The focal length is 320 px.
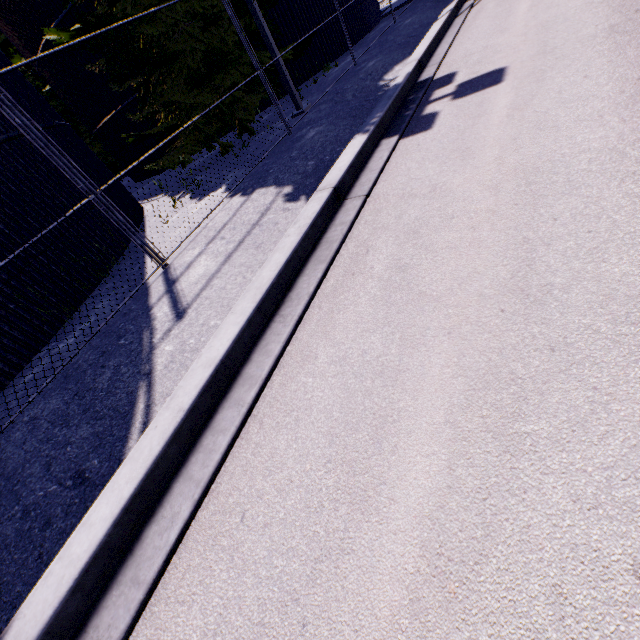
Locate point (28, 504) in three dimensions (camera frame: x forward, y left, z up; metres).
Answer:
(3.18, 2.89, -1.83)

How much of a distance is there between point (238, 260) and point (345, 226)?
2.01m

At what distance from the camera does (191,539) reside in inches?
84.2

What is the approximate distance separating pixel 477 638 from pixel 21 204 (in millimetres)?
8925

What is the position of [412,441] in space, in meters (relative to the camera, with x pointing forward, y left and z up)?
(1.91, -0.55, -0.72)

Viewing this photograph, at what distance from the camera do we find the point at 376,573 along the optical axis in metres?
1.57

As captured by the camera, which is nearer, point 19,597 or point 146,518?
point 146,518

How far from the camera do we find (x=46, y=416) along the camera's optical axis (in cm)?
411

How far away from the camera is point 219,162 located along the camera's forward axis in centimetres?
1070

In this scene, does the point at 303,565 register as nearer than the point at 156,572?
Yes

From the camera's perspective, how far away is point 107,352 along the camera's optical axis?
4.59m

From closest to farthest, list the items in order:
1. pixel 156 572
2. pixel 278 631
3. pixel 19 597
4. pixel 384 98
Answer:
pixel 278 631, pixel 156 572, pixel 19 597, pixel 384 98

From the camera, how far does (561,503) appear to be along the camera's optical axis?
143cm

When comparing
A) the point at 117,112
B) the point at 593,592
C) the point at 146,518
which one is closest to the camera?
the point at 593,592

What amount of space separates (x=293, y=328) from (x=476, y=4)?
39.9 feet

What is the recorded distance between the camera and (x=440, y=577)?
1450 millimetres

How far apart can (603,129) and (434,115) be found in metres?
2.73

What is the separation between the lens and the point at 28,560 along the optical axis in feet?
9.32

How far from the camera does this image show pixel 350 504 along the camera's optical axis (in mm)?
1830

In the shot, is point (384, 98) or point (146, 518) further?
point (384, 98)

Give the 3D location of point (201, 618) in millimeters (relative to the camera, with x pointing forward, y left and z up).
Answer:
(1790, 663, -1670)

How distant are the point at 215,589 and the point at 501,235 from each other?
3.23m

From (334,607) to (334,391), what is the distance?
1.21m
